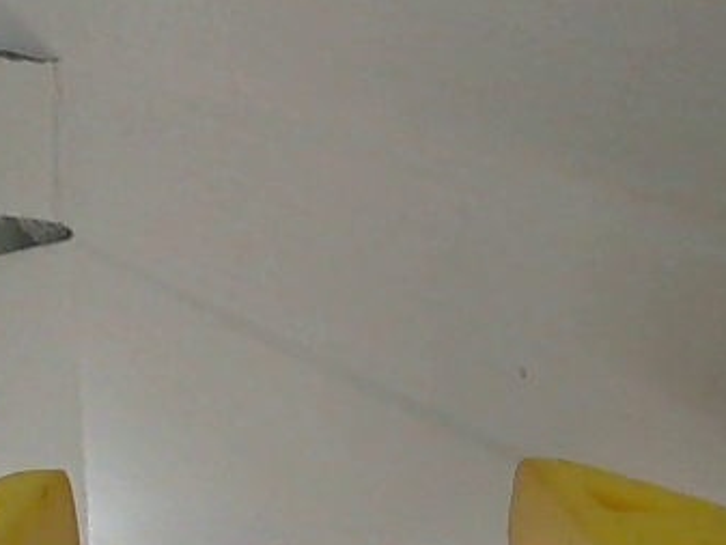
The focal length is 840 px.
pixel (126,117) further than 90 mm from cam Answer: yes
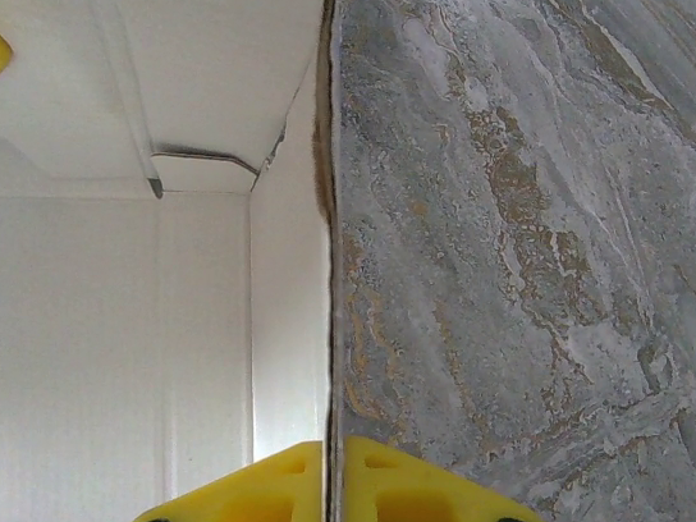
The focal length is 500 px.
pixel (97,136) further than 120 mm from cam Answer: yes
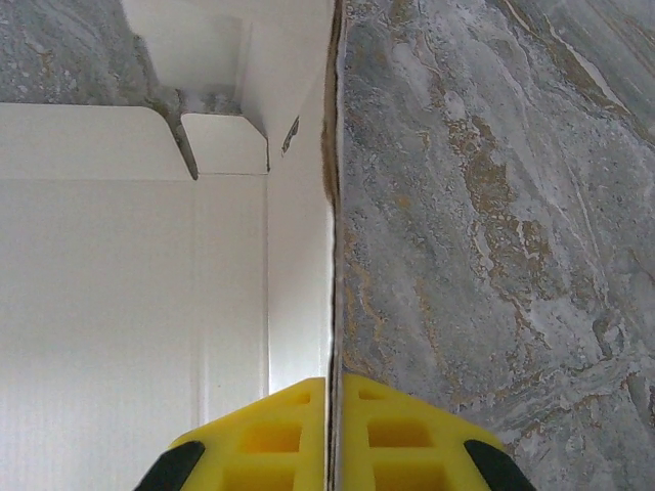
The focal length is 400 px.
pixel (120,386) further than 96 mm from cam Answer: yes
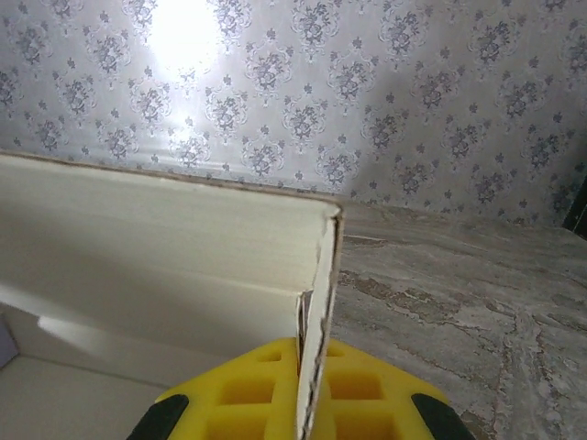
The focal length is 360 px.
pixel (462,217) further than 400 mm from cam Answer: yes
